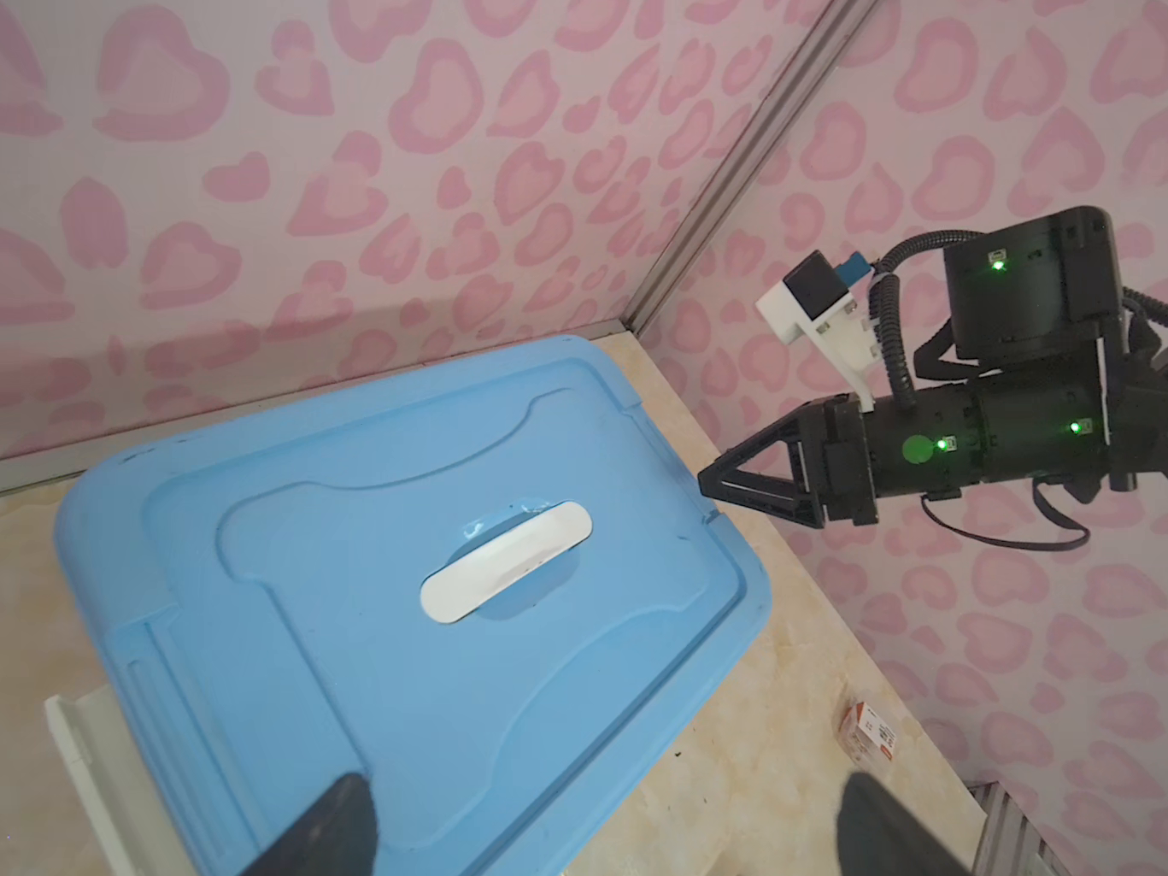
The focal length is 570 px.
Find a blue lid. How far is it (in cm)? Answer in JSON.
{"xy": [255, 544], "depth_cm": 25.0}
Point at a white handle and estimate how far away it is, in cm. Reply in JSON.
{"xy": [494, 566], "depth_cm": 29.9}
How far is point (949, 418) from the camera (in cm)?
31.3
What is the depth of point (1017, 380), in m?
0.305
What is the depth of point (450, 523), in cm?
30.2
